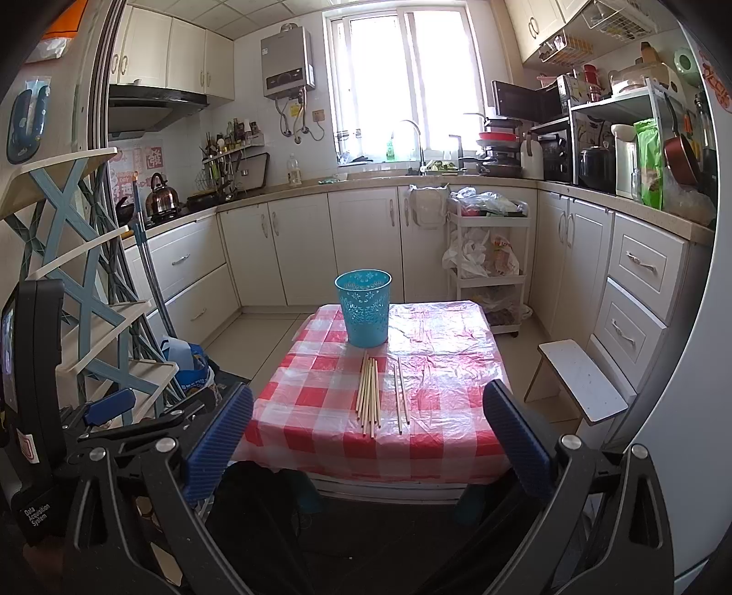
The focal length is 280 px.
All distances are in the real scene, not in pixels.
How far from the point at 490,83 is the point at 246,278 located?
85.10 inches

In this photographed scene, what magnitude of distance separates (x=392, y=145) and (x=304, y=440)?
6.187ft

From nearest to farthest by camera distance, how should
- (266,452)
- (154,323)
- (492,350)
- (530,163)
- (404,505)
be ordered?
(266,452) → (492,350) → (404,505) → (154,323) → (530,163)

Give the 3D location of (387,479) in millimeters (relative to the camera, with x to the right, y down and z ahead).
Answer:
(37, 327, 459)

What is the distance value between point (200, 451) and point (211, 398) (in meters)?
0.117

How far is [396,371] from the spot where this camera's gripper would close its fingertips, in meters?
0.479

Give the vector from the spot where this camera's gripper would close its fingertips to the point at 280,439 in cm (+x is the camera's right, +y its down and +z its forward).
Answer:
(-16.4, 20.9, 33.4)

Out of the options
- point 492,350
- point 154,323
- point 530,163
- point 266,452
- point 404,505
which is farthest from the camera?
point 530,163

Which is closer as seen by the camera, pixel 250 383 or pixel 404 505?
pixel 404 505

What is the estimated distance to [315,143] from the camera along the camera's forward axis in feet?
5.783

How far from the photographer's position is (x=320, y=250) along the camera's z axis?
157.2 centimetres

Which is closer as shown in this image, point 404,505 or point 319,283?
point 404,505

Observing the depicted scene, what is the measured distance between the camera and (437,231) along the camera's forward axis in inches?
54.80

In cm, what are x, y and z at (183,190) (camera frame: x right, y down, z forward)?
(-146.8, -92.1, 174.0)

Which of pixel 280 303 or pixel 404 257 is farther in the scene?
pixel 280 303

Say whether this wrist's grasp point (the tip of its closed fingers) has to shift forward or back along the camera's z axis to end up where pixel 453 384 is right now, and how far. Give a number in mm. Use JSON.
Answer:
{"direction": "forward", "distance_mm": 403}

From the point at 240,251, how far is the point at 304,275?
0.463 meters

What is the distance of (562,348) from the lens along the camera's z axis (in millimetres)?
807

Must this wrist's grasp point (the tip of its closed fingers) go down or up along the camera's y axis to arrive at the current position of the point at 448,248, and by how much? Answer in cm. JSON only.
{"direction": "up", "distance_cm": 31.6}

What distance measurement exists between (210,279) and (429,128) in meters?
1.789

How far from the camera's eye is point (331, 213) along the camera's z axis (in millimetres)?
1462

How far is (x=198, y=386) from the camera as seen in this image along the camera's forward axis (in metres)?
0.814

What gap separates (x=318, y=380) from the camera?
0.586m

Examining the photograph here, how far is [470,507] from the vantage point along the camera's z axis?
1.758 feet

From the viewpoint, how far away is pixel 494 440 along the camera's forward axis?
39.5 centimetres

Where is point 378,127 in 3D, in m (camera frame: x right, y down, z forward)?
(0.070, -1.273, 1.723)

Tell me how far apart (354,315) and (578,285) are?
905 mm
